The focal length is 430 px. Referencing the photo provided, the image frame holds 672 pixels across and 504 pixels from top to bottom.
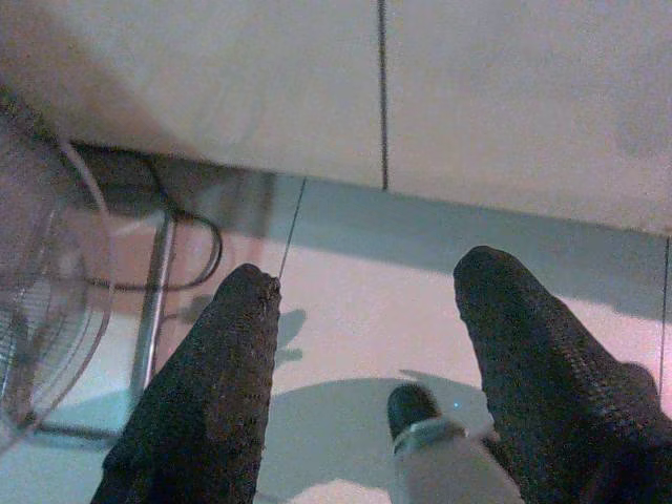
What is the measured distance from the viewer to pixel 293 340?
664 millimetres

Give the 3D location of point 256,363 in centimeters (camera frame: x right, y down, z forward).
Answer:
(-1.6, 2.1, 8.2)

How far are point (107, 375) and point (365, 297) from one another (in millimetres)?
423

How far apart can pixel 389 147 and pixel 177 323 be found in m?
0.450

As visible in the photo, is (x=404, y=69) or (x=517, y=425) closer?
(x=517, y=425)

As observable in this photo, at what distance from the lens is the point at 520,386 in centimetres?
7.2

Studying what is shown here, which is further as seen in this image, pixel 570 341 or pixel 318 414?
pixel 318 414

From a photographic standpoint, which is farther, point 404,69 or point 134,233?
point 134,233

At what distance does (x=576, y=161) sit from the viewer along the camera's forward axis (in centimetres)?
40.5

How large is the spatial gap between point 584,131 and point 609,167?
0.072m

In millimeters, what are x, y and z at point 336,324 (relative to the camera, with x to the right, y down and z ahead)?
(-5, 111, 660)

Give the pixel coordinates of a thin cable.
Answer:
(219, 246)

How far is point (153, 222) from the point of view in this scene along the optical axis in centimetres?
72.0

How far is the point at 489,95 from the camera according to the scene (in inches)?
13.41

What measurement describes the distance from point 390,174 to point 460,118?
0.548 ft

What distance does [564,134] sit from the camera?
36.9 centimetres

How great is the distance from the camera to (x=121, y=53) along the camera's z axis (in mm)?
406

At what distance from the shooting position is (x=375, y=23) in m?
0.294

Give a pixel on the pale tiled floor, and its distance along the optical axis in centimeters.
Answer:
(347,314), 66.0 centimeters
